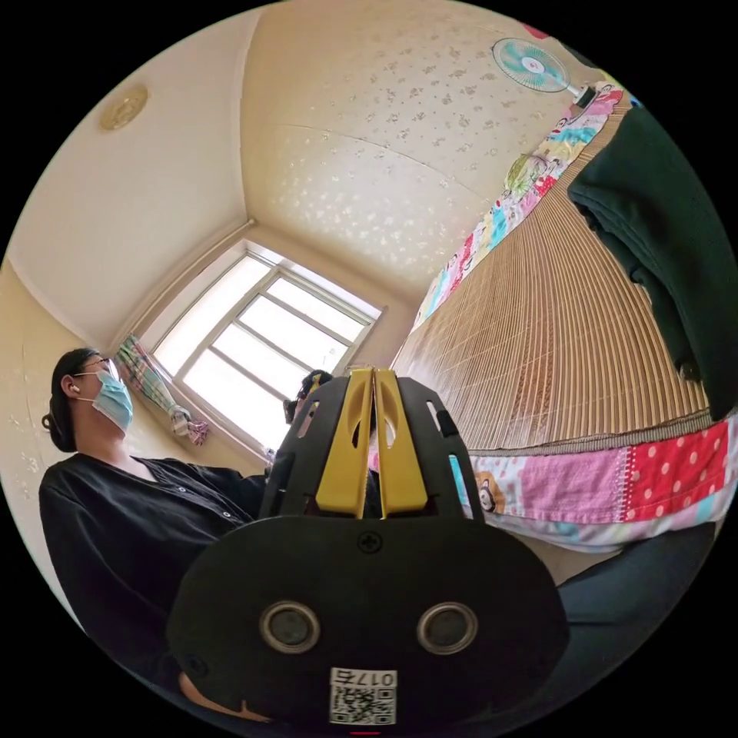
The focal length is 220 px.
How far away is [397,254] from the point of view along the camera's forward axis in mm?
1835

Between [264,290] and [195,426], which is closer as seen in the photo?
[195,426]

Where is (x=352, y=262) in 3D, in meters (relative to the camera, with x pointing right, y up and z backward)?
(-0.194, 1.247, -2.173)

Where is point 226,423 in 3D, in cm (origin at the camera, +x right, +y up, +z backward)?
(-133.7, -43.9, -172.3)

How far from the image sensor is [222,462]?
4.971ft

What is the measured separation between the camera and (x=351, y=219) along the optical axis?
1.715 meters

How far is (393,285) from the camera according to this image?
218.5 centimetres

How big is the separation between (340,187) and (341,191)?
31mm

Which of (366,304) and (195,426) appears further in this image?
(366,304)

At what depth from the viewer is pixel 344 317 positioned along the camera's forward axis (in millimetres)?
2350

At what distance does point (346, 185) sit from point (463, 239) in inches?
43.10

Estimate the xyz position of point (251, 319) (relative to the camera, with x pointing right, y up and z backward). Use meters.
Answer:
(-1.289, 0.621, -2.100)

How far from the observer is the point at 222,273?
213.3 centimetres

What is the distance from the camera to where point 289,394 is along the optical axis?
1.975 metres

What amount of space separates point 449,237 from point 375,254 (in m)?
0.771

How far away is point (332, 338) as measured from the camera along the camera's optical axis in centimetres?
223.3

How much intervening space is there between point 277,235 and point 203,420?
227.1 cm

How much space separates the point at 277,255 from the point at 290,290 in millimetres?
475

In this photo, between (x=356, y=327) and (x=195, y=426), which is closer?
(x=195, y=426)

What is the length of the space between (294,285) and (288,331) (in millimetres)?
628

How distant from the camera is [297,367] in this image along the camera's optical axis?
2.070 metres
